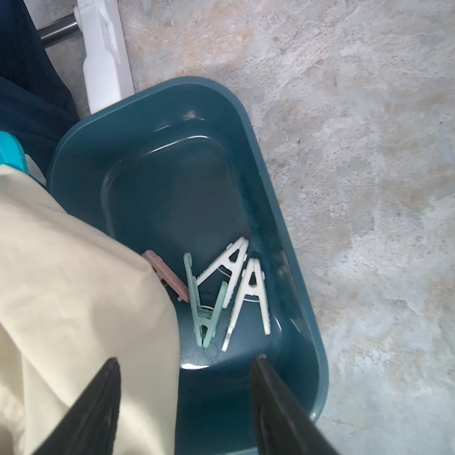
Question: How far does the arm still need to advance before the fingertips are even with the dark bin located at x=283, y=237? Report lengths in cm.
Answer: about 8.4 centimeters

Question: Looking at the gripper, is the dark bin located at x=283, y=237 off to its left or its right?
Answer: right

